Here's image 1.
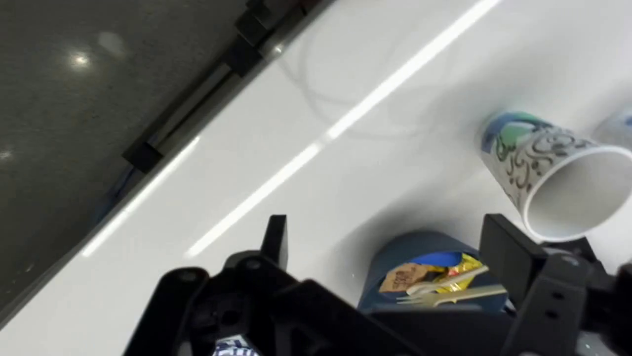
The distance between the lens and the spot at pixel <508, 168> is 30.6 cm.
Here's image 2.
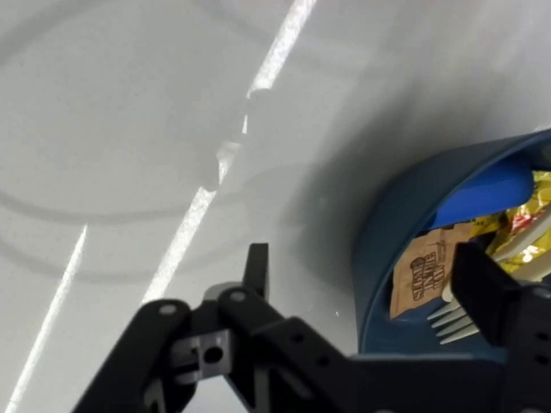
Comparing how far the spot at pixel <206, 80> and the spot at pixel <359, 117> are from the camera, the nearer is the spot at pixel <206, 80>.
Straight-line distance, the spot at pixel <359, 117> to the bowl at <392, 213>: 4.8 cm.
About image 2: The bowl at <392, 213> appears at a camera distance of 19.9 cm.
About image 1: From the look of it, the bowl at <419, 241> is 40.3 cm from the camera.
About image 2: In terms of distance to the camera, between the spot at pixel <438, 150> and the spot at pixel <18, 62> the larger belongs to the spot at pixel <438, 150>.
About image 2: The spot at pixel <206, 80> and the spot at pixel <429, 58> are 10.4 cm apart.
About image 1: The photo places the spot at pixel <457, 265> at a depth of 42.7 cm.
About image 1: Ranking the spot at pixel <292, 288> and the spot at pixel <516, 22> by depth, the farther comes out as the spot at pixel <516, 22>.
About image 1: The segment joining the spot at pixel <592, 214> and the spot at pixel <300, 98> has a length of 26.2 cm.
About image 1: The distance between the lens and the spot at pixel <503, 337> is 8.5 cm.
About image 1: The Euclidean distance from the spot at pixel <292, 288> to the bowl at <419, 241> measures 33.2 cm.
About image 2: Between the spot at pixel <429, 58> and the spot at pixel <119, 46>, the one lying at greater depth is the spot at pixel <429, 58>.
